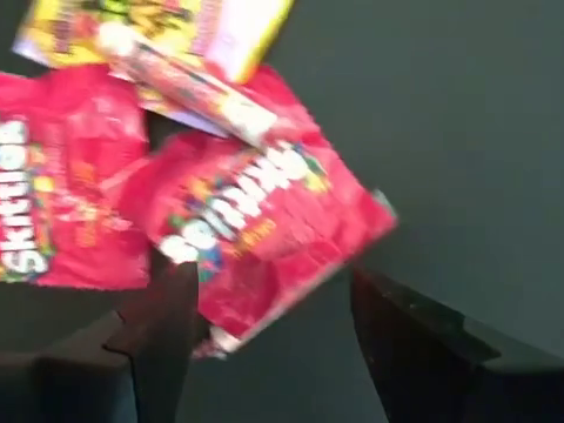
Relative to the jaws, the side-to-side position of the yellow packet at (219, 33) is 0.8 in to the left.
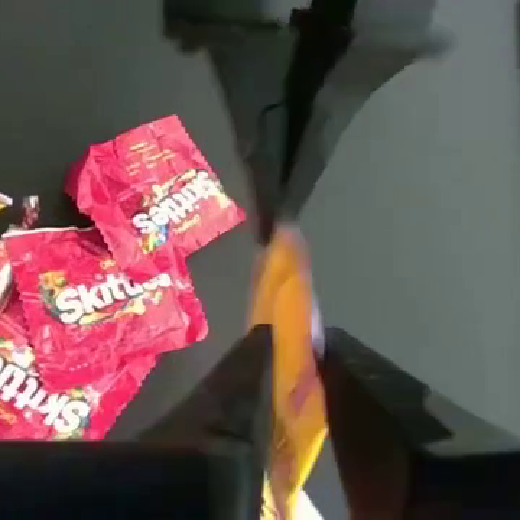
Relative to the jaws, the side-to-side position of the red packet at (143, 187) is 2.7 in to the left.
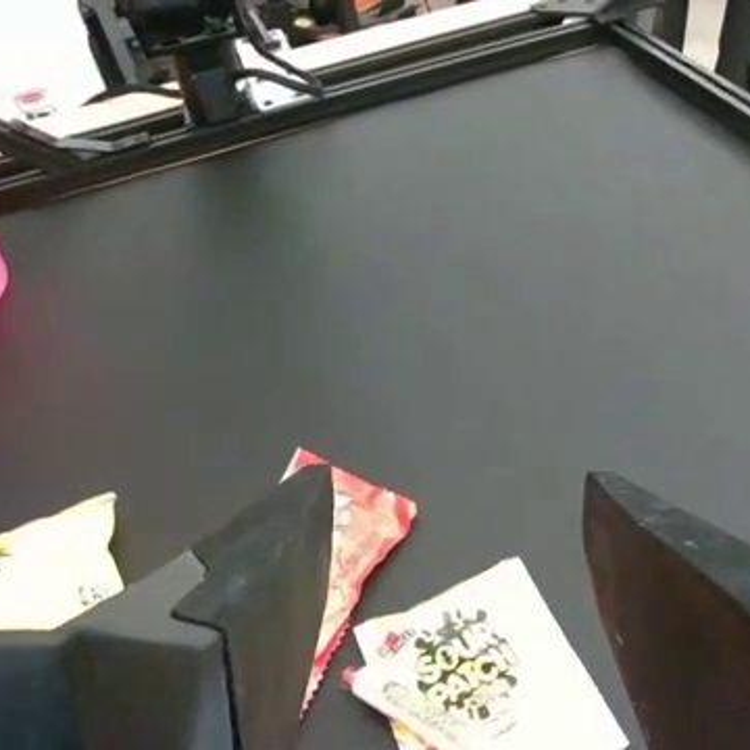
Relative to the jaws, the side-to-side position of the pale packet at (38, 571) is 7.0 in to the left.
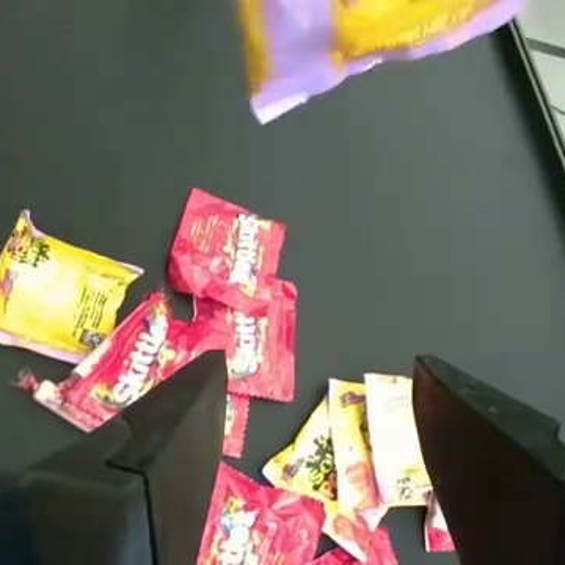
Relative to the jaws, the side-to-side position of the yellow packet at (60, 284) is 5.3 in to the left.
